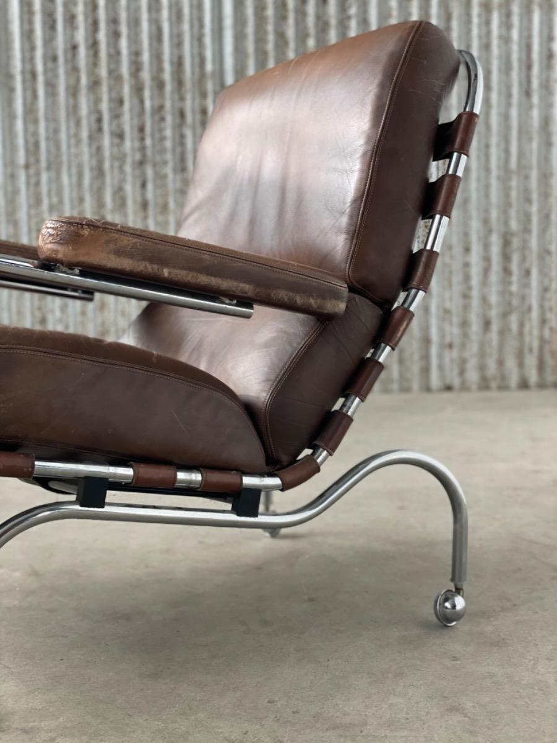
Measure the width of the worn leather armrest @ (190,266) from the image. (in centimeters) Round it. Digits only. 6
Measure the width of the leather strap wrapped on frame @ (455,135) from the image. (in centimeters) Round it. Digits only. 6
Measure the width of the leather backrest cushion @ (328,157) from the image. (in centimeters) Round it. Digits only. 46
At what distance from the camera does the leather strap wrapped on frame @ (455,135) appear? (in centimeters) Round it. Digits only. 195
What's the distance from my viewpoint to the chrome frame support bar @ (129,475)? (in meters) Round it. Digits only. 1.68
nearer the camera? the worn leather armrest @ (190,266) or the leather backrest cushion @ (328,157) worn leather armrest
